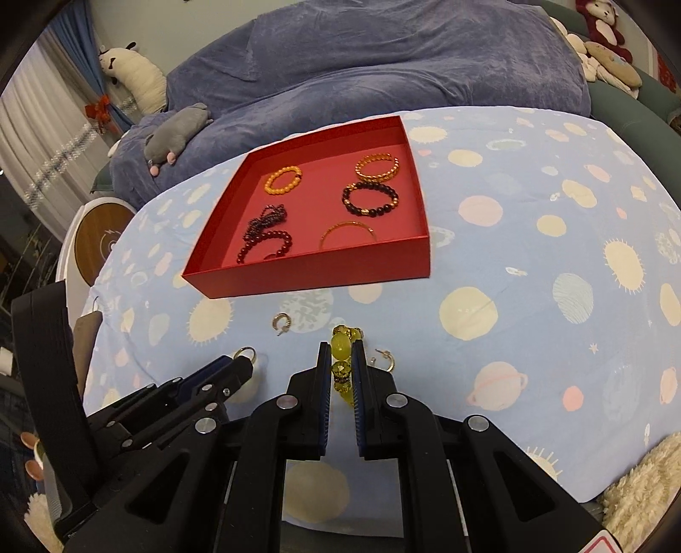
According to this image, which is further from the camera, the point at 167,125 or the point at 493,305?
the point at 167,125

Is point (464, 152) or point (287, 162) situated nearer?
point (464, 152)

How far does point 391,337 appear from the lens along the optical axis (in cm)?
19.5

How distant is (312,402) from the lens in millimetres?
80

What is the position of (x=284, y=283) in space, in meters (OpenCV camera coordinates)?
(-0.052, -0.002, 0.236)

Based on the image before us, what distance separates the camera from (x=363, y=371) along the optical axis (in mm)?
97

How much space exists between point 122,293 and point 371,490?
1.657 ft

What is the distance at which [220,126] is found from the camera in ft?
3.031

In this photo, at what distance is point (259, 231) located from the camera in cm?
31.1

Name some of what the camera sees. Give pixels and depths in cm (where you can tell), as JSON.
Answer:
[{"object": "pale blue cloth", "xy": [531, 238], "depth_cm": 20.0}, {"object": "grey plush mouse", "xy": [176, 132], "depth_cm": 89.4}, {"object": "rumpled blue-grey blanket", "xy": [383, 55]}]

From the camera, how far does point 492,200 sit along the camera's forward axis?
237mm

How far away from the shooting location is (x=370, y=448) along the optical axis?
0.214 ft

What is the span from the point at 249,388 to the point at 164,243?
0.356 m

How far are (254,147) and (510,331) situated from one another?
99.2 centimetres

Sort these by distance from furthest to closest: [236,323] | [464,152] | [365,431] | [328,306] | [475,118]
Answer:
[475,118]
[464,152]
[236,323]
[328,306]
[365,431]

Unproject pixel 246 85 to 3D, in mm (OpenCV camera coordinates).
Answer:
(-507, -1067, 1031)

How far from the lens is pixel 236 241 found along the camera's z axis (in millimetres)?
319

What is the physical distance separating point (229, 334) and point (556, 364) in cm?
28.7
